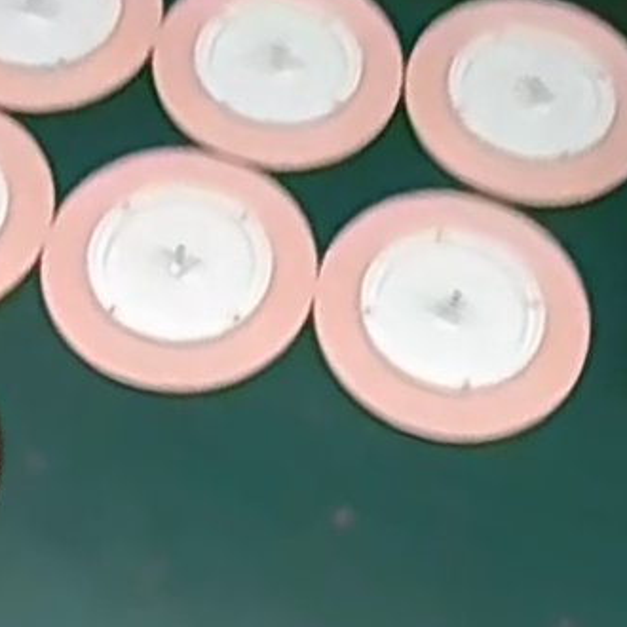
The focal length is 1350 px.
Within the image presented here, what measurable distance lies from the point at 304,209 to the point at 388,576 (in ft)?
0.48

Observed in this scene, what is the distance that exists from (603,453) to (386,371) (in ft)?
0.27

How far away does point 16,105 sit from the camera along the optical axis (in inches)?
21.26

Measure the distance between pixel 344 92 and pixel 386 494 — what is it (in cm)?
17.3

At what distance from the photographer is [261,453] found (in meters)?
0.48

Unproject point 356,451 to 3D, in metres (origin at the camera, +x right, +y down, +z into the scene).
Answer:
(0.015, 0.049, 0.485)

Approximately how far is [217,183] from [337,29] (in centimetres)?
9.3

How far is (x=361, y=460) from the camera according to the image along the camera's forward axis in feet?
1.58

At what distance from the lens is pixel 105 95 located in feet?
1.80

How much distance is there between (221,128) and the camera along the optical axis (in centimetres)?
54.3

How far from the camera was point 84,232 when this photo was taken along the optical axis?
0.51m

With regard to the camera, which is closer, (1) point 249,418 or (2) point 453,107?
(1) point 249,418

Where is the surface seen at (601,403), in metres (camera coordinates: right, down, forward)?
(0.105, 0.033, 0.495)

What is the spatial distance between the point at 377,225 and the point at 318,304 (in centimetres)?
4.2

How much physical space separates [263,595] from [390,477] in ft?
0.20

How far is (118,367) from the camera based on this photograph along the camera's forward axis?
0.49m

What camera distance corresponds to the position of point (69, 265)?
0.50m

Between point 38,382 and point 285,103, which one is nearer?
point 38,382

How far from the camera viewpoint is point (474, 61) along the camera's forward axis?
1.848ft

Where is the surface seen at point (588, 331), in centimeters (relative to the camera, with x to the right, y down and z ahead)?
(10.3, 0.7, 50.9)

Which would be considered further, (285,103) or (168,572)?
(285,103)
